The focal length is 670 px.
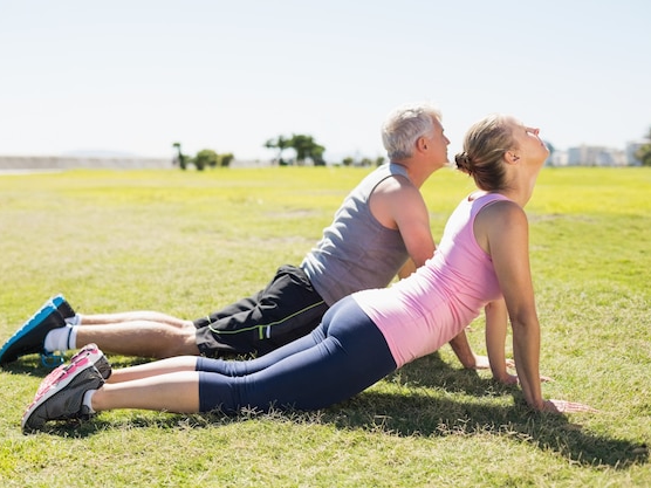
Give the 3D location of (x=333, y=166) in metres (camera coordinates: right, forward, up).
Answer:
(0.77, 67.82, 7.79)

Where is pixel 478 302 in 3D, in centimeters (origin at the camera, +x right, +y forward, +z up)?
(84, 371, -32)

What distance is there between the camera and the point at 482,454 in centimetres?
321

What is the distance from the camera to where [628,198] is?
20.7 metres

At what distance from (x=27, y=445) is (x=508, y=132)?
3.01 m

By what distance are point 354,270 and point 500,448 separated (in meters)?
1.75

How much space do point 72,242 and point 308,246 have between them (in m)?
4.46

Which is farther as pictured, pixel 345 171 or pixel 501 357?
pixel 345 171

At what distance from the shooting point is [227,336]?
4.79 metres

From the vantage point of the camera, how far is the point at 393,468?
309 cm

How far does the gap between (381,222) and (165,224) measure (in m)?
11.8

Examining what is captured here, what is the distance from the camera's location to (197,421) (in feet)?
12.0

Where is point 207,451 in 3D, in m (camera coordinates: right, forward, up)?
(-0.58, 3.31, -1.02)

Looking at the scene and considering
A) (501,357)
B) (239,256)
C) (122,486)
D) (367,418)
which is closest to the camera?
(122,486)

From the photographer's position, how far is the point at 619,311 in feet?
20.5

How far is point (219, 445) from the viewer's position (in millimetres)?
3370

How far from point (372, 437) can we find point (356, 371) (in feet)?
1.12

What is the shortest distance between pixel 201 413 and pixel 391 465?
1.15 meters

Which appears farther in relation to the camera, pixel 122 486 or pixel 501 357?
pixel 501 357

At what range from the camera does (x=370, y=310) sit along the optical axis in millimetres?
3558

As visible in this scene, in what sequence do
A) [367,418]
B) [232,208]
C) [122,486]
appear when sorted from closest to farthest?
1. [122,486]
2. [367,418]
3. [232,208]

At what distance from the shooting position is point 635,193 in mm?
23291
